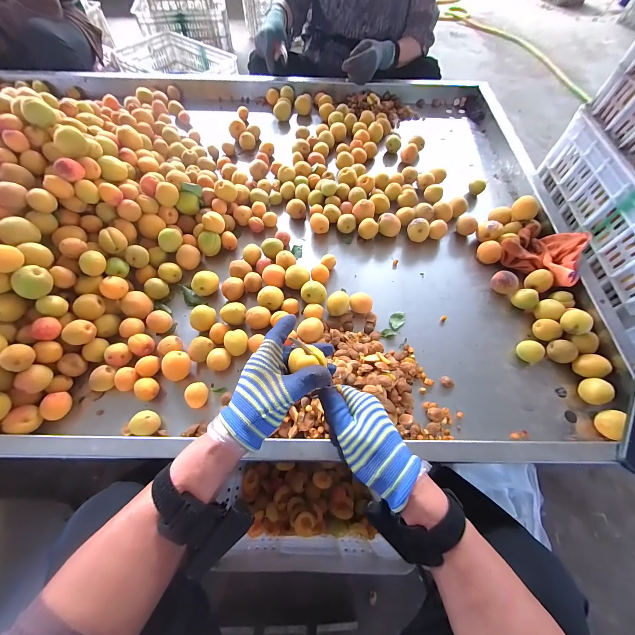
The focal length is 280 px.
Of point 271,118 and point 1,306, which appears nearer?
point 1,306

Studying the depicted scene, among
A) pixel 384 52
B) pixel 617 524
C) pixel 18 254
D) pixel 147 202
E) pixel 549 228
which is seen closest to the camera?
pixel 18 254

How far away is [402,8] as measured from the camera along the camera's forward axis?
33.42 inches

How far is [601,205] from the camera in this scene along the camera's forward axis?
58.7 cm

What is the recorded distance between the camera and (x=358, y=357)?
1.537ft

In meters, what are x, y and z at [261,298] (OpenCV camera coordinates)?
(-0.100, -0.035, 0.505)

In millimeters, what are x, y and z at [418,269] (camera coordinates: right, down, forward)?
(218, -104, 606)

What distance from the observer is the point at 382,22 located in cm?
86.9

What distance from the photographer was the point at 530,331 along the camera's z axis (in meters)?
0.529

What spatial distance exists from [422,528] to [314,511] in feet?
1.336

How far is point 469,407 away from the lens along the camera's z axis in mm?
475

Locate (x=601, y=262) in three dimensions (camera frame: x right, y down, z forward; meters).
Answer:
(0.586, -0.113, 0.582)

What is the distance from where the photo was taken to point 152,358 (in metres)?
0.452

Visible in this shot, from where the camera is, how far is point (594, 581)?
60.4cm

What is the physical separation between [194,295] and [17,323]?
24.9 cm

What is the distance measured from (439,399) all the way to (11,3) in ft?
5.182

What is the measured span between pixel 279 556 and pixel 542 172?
1.049 m

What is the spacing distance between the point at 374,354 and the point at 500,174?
0.641m

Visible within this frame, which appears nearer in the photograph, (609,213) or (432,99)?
(609,213)

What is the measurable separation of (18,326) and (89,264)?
0.131 m

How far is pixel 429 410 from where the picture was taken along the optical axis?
0.445 m

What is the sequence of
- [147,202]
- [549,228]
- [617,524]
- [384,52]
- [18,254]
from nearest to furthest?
[18,254], [147,202], [549,228], [617,524], [384,52]
